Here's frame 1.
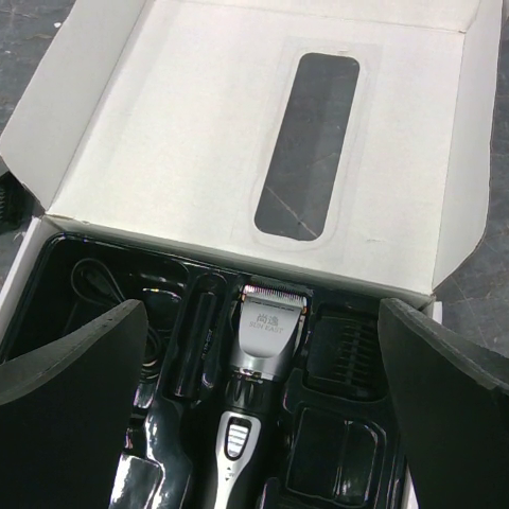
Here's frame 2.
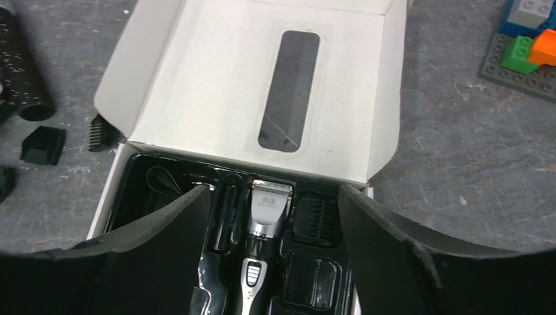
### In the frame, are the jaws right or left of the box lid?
right

